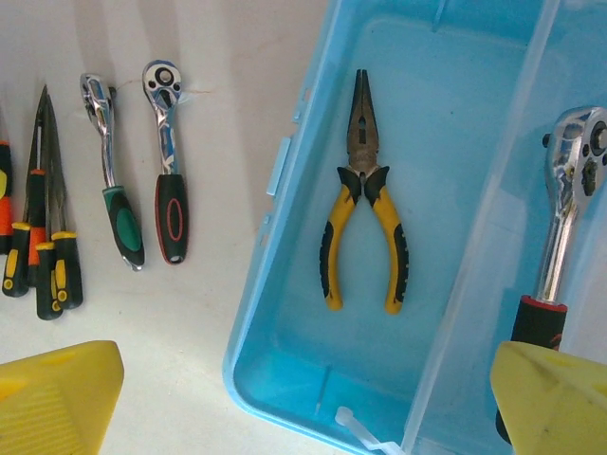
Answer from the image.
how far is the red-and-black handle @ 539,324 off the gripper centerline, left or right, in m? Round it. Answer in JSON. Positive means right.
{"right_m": 0.10}
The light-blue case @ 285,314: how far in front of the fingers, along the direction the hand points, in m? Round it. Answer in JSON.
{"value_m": 0.14}
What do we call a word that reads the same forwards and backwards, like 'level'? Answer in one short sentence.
It is called a palindrome.
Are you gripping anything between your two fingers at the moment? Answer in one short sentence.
No, my fingers are wide apart and nothing is gripped between them.
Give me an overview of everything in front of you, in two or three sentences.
I'm looking down at a pale surface with a blue plastic container on it, which holds yellow-and-black pliers and a chrome ratchet. To the left of the container are two smaller ratchets and a cluster of tools with dark, orange and yellow handles. My two yellow fingers show at the lower corners of the view.
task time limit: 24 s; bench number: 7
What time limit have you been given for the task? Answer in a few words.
24 seconds
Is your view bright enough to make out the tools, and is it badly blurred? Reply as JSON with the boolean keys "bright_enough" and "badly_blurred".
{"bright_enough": true, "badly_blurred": false}
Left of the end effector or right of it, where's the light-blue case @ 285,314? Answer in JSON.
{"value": "left"}
